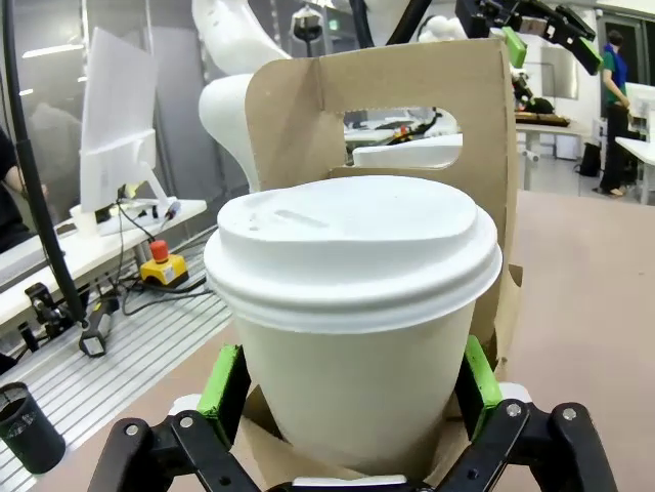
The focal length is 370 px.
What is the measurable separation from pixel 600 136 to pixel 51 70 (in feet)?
20.033

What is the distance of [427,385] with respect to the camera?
90 millimetres

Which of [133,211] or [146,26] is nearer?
[133,211]

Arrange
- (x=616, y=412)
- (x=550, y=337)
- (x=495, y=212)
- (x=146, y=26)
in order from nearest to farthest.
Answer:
(x=495, y=212), (x=616, y=412), (x=550, y=337), (x=146, y=26)

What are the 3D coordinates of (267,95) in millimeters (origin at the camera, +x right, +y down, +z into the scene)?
(-23, -62, 135)

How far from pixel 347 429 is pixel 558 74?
6.157 metres

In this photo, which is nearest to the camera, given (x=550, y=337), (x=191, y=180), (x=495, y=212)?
(x=495, y=212)

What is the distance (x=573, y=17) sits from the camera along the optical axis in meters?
0.267

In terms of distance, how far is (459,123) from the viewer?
133 millimetres

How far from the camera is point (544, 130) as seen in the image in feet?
4.968

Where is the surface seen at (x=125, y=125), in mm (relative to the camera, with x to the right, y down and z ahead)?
(-514, -328, 811)

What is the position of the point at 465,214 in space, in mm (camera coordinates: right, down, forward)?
(33, -10, 85)

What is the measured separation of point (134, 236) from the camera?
0.790 m

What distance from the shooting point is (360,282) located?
0.243 feet

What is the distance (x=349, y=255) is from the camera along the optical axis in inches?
2.89

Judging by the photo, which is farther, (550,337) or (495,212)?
(550,337)

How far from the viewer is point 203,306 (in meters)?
0.688

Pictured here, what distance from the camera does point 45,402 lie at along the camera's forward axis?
17.48 inches

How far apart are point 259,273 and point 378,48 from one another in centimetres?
10.7

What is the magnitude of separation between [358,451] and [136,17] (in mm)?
3652

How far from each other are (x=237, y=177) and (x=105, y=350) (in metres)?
3.920

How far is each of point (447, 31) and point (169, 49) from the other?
2675 mm

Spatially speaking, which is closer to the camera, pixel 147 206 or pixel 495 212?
pixel 495 212
